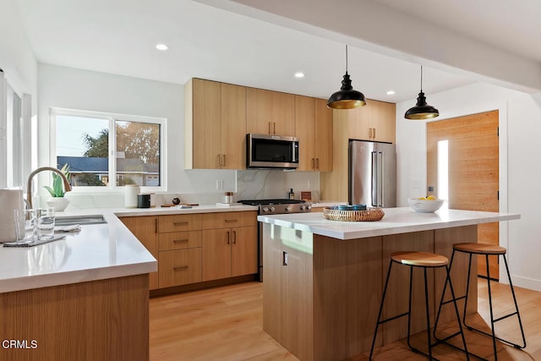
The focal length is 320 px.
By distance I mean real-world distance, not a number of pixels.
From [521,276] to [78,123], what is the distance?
17.1 ft

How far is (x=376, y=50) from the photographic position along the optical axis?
2.40 meters

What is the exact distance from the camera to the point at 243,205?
396 cm

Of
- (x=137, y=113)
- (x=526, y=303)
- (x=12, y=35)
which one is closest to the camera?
(x=12, y=35)

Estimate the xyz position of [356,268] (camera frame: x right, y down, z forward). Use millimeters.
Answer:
(587, 601, 2211)

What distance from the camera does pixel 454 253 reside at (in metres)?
2.72

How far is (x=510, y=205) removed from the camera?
3660mm

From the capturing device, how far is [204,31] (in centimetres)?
264

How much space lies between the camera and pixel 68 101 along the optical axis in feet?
11.4

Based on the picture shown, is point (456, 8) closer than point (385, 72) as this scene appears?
Yes

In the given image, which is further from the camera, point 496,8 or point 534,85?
point 534,85

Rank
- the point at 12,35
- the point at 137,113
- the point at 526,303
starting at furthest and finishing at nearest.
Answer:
1. the point at 137,113
2. the point at 526,303
3. the point at 12,35

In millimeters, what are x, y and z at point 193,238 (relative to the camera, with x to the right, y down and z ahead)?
(-840, 633, 3510)

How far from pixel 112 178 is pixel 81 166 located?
330 millimetres

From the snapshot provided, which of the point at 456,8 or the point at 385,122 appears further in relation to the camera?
the point at 385,122

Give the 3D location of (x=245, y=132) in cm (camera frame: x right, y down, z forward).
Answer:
(-32, -62, 417)

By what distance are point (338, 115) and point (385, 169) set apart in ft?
3.55

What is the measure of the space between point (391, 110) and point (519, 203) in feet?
7.10

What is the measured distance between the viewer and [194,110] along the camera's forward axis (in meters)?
3.83

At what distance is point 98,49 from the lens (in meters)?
2.99

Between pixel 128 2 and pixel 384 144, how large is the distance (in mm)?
3854

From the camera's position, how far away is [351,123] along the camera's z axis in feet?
15.2

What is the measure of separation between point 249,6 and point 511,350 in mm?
2828
